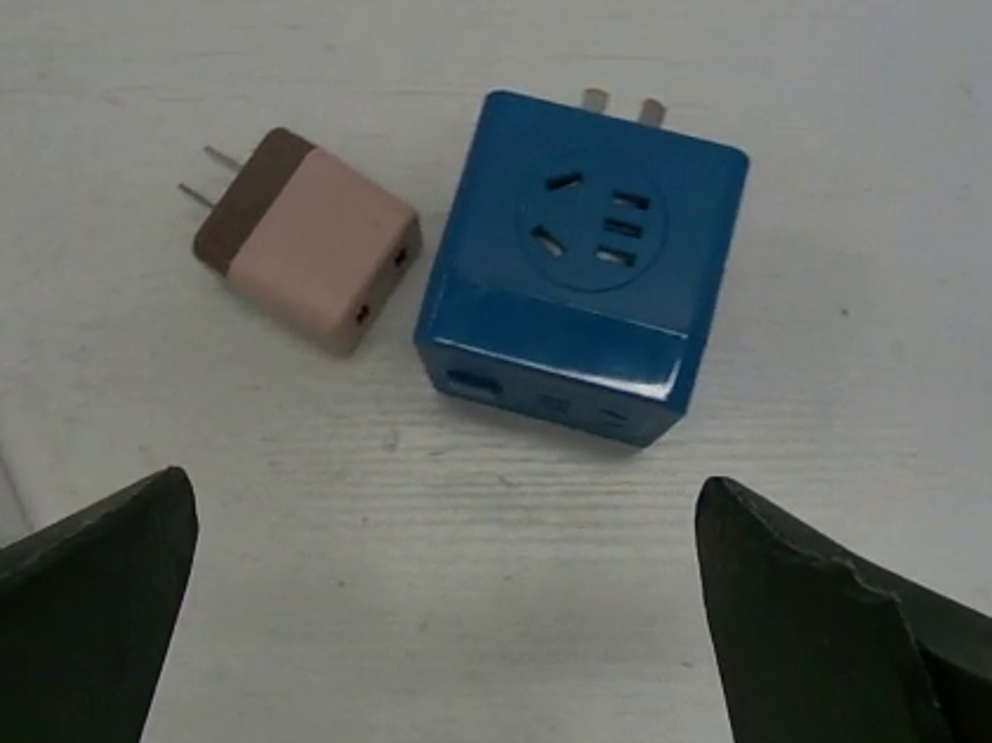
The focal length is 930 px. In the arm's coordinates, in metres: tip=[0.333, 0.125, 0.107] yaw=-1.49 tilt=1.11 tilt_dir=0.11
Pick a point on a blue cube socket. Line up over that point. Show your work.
Blue cube socket: at (566, 312)
Going straight down, the gripper lands at: (475, 539)
Offset right in the image ~ 0.021 m
Offset up in the image ~ 0.042 m
Image right, in the arm's axes = (cos(yaw), sin(yaw)) = (cos(-1.49), sin(-1.49)) = (0.081, -0.997)
Image up, in the arm's axes = (-sin(yaw), cos(yaw)) = (0.997, 0.081)
Move = offset right * image right + offset up * image up = 0.021 * (0.081, -0.997) + 0.042 * (0.997, 0.081) = (0.044, -0.018) m
Target = tip + move = (0.333, 0.125) + (0.044, -0.018) = (0.377, 0.107) m
Length of the move = sqrt(0.044**2 + (-0.018)**2) = 0.048 m
Lined up before the move (within 0.02 m)? 0.048 >= 0.02, so no
